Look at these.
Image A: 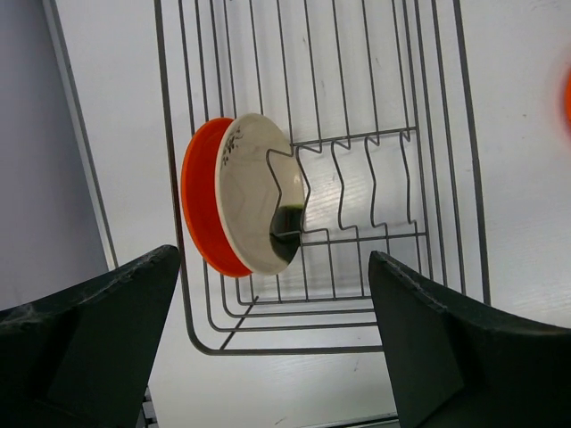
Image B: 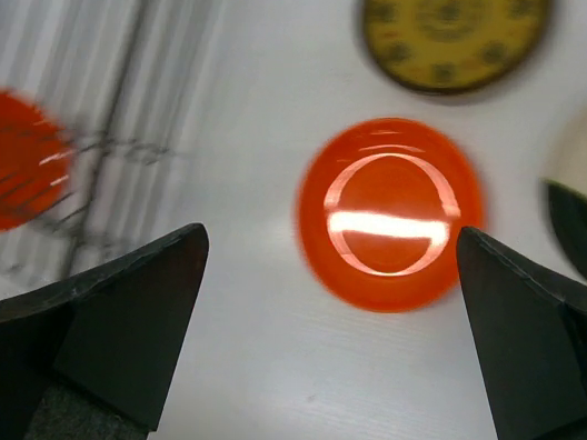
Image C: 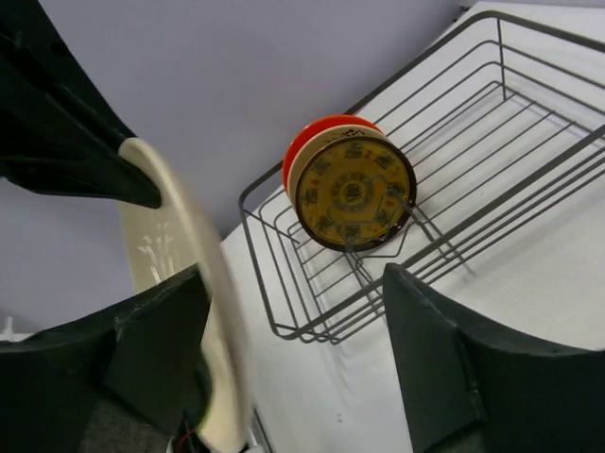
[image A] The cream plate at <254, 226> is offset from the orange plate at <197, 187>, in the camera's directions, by 43 mm right, 32 mm down and 35 mm forward.
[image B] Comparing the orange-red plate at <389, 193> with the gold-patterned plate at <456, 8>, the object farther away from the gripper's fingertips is the gold-patterned plate.
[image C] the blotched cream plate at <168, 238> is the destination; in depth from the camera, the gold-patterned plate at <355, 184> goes closer
